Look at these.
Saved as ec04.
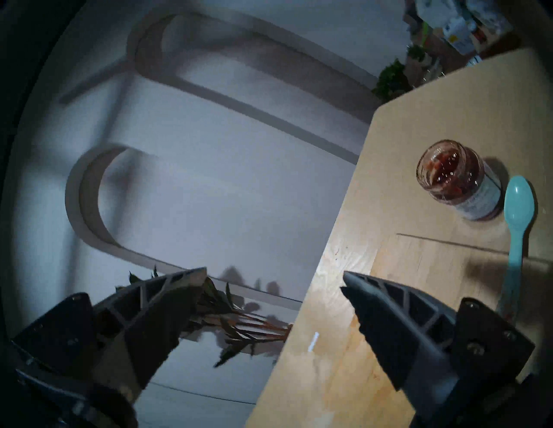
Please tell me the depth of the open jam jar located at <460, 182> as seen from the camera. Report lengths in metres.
The camera is 0.15 m from the open jam jar located at <460, 182>.
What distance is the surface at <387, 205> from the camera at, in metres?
It's roughly 0.34 m from the lens.
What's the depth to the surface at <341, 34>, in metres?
Its depth is about 1.53 m.
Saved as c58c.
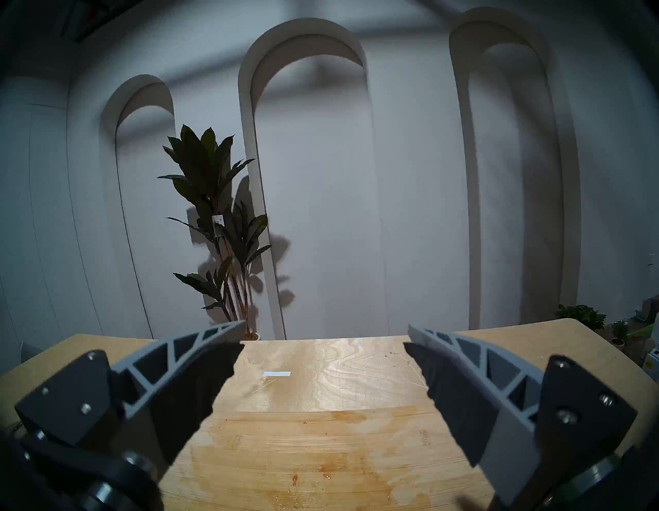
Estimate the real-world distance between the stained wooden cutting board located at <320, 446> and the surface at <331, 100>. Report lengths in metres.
Estimated: 1.80 m.
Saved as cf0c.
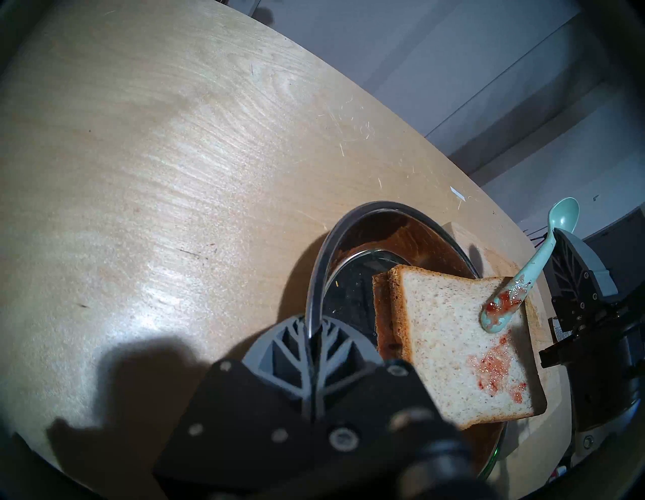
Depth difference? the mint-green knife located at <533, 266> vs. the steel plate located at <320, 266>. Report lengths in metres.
The mint-green knife located at <533, 266> is farther by 0.06 m.
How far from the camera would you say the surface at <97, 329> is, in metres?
Estimated at 0.08 m.
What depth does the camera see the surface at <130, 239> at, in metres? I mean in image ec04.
Around 1.60 m.
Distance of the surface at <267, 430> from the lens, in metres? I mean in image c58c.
Close to 0.25 m.
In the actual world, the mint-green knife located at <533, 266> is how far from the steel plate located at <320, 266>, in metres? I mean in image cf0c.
Around 0.19 m, point to point.
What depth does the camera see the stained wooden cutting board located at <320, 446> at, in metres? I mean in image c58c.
Around 0.22 m.
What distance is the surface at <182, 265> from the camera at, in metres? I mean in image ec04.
1.70 m from the camera.
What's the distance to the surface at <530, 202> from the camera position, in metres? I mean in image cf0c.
I'd estimate 2.07 m.
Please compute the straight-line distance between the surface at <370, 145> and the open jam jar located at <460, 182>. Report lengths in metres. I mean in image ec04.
Straight line: 0.32 m.
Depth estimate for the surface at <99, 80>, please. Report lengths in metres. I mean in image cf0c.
Depth: 0.12 m.
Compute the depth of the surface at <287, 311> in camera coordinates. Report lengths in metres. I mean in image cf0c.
0.14 m from the camera.
